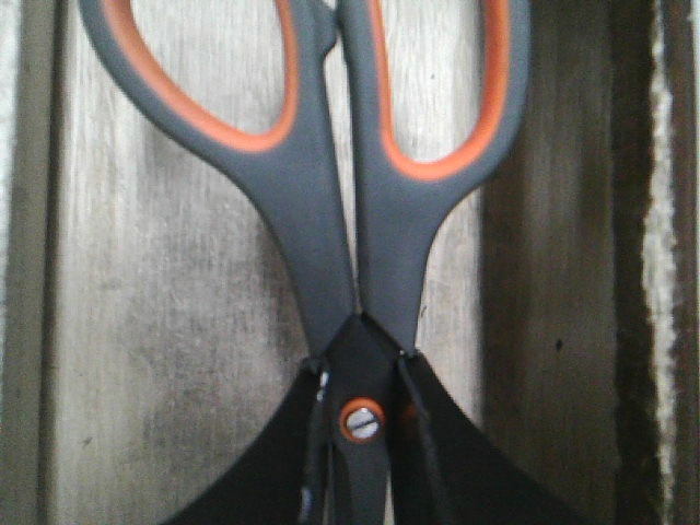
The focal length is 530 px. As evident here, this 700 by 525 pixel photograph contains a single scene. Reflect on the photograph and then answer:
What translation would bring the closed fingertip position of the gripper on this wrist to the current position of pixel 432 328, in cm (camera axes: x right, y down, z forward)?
(2.5, -0.6, 6.0)

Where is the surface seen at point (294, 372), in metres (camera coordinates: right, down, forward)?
(-0.018, 0.036, 0.161)

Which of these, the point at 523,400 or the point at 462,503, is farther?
the point at 523,400

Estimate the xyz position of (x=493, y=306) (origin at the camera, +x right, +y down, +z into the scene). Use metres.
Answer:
(0.048, 0.019, 0.186)

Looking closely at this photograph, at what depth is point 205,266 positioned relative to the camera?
15.2cm

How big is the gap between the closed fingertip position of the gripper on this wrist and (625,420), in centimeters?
6.0

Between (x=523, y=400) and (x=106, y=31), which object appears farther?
(x=523, y=400)

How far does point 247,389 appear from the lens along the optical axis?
0.16 m

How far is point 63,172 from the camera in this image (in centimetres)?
14.1

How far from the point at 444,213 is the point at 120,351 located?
9.6 cm

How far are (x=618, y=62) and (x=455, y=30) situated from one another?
72 mm

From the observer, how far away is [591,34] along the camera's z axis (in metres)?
0.14

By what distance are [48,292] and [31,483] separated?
0.161 feet

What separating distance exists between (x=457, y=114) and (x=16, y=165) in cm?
12.8

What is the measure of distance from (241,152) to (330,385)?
0.05m

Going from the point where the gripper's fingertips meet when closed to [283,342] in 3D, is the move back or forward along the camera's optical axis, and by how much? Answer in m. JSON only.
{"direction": "forward", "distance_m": 0.042}

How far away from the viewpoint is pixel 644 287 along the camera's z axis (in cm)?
11.1

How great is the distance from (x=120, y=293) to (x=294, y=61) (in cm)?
8.5

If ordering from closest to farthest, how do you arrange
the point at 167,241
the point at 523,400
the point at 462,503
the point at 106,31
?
the point at 462,503 < the point at 106,31 < the point at 167,241 < the point at 523,400

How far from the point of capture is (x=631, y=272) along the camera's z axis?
0.383 ft

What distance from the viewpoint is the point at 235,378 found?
6.10 inches

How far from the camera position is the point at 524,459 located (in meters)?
0.18

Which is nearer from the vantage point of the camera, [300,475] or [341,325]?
[300,475]

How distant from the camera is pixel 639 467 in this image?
0.371 ft

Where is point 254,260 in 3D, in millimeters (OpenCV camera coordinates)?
(-29, 3, 156)

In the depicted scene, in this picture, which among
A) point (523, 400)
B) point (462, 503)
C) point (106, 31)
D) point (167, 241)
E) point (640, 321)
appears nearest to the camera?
point (462, 503)

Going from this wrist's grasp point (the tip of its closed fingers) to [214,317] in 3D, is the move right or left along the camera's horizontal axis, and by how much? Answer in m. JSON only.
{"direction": "left", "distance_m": 0.040}
